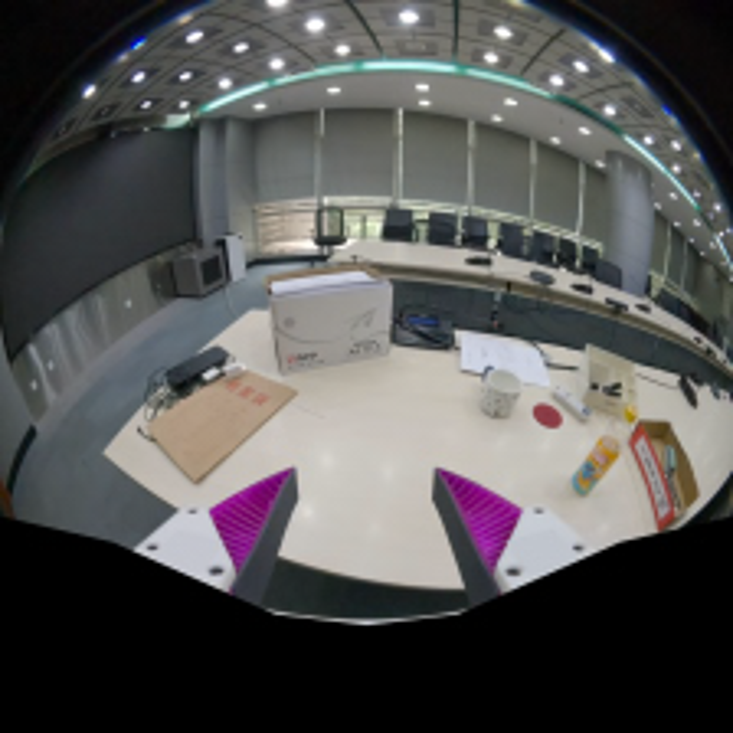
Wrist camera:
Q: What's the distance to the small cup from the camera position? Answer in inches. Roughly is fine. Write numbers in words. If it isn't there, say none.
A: twenty-three inches
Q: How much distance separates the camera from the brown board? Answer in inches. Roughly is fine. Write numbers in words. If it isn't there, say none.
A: twenty-four inches
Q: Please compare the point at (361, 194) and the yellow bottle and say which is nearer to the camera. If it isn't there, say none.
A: the yellow bottle
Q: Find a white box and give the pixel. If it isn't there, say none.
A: (332, 319)
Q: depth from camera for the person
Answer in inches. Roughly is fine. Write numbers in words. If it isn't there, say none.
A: none
